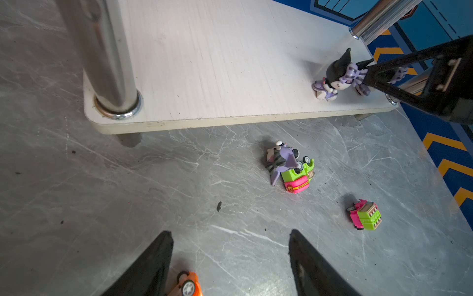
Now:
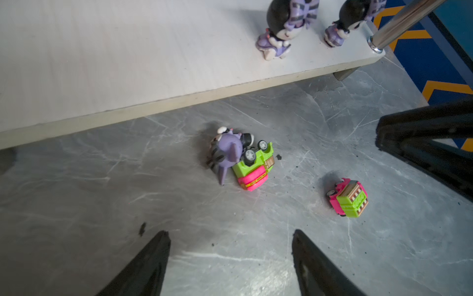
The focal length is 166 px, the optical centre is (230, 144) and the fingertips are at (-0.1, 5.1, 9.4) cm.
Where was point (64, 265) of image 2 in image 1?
[170, 220]
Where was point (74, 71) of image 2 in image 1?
[212, 88]
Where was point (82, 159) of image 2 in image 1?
[181, 146]
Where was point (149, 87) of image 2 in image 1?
[251, 105]
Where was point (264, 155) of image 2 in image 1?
[308, 168]
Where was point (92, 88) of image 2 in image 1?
[222, 101]
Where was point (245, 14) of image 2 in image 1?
[305, 62]
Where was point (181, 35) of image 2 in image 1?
[267, 72]
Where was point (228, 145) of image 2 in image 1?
[287, 155]
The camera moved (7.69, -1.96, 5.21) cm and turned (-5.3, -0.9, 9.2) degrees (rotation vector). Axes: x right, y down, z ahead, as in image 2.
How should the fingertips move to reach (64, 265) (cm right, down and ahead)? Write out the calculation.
In image 1: (170, 220)
Lens distortion: small
Corrected for the turn = (170, 220) rotated by (5.3, 0.9, -9.2) degrees = (186, 210)
Disparity in x = 186 − 64 = 122 px
Pixels from centre = 186 − 230 = -44 px
Depth = (focal length × move right − pixels from centre × move ahead) ÷ disparity = (166 × 7.69 − (-44) × 5.21) ÷ 122 = (1276.54 − (-229.24)) ÷ 122 = 1505.78 ÷ 122 = 12.3 cm
Right of the camera ≈ -12.3 cm
Down from the camera ≈ 8.4 cm
Offset = (right, down, depth) − fingertips = (-12.3, 8.4, 12.3) − (-0.1, 5.1, 9.4) = (-12.2, 3.3, 2.9) cm
If I closed now, would that point be between the fingertips? no
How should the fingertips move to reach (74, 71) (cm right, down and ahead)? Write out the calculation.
In image 1: (212, 88)
Lens distortion: small
Corrected for the turn = (212, 88) rotated by (5.3, 0.9, -9.2) degrees = (204, 74)
Disparity in x = 204 − 74 = 130 px
Pixels from centre = 204 − 230 = -26 px
Depth = (focal length × move right − pixels from centre × move ahead) ÷ disparity = (166 × 7.69 − (-26) × 5.21) ÷ 130 = (1276.54 − (-135.46)) ÷ 130 = 1412 ÷ 130 = 10.9 cm
Right of the camera ≈ -10.3 cm
Down from the camera ≈ -4.5 cm
Offset = (right, down, depth) − fingertips = (-10.3, -4.5, 10.9) − (-0.1, 5.1, 9.4) = (-10.2, -9.6, 1.5) cm
If I closed now, would that point be between the fingertips? no
